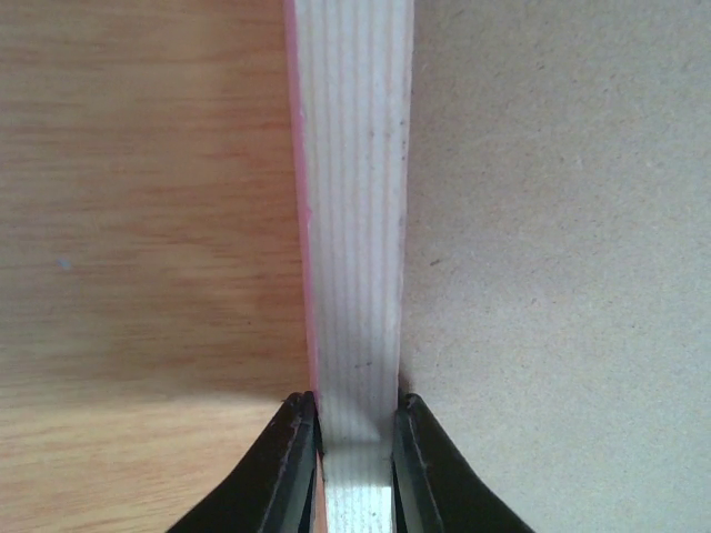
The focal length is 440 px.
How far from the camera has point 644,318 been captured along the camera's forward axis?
4.08 inches

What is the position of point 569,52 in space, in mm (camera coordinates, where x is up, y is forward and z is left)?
(38, 79, -40)

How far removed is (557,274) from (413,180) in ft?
0.13

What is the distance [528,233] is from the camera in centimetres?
9.0

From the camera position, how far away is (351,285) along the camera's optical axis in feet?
0.24

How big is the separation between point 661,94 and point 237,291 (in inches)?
3.63

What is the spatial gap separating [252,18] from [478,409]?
0.10 m

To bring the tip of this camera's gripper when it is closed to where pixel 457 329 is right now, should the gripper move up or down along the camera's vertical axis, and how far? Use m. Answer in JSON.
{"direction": "up", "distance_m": 0.019}

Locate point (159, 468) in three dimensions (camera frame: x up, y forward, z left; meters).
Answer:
(-0.049, 0.103, 0.046)

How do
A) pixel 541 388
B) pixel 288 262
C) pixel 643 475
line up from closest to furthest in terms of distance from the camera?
pixel 288 262, pixel 541 388, pixel 643 475

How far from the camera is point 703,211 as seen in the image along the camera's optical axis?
95 mm

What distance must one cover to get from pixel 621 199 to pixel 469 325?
4.2cm

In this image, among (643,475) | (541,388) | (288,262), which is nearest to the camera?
(288,262)

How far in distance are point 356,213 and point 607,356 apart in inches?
3.17

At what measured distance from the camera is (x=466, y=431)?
0.11m

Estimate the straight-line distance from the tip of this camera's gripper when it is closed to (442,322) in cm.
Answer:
2.8

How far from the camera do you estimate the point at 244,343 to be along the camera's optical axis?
0.306ft

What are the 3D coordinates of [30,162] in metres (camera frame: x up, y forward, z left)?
(0.016, 0.071, 0.053)

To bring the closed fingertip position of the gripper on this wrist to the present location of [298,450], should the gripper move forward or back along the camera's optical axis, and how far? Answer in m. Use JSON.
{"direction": "back", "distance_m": 0.028}

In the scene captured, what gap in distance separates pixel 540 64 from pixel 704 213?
5.3 centimetres

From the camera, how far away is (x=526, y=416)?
0.11 m

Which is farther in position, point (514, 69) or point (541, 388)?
point (541, 388)

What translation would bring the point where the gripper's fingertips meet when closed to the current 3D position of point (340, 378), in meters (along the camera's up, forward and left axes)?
(0.013, -0.016, 0.003)

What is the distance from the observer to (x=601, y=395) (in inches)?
4.42

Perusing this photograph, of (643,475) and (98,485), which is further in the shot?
(643,475)

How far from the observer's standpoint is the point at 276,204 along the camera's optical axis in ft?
0.27
